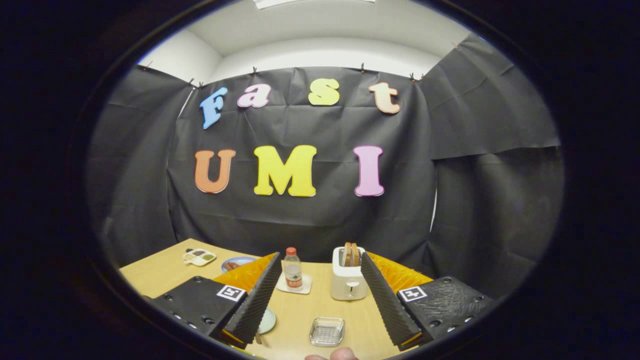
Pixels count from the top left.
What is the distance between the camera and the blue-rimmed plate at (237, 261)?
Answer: about 596 millimetres
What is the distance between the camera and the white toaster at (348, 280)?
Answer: about 376 millimetres
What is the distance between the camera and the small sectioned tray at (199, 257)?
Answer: about 519 millimetres
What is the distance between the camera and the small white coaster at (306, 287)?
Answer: about 481 millimetres
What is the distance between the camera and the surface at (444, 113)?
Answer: about 715 millimetres
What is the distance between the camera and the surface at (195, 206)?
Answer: about 781 millimetres
